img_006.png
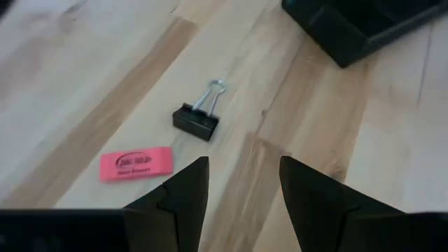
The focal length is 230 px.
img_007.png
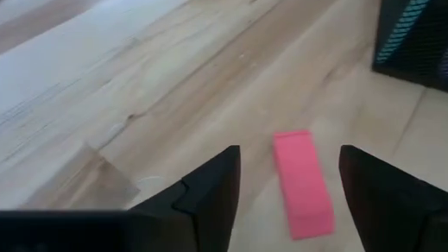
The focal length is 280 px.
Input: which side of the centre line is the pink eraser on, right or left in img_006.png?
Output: left
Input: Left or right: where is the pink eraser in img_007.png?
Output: right
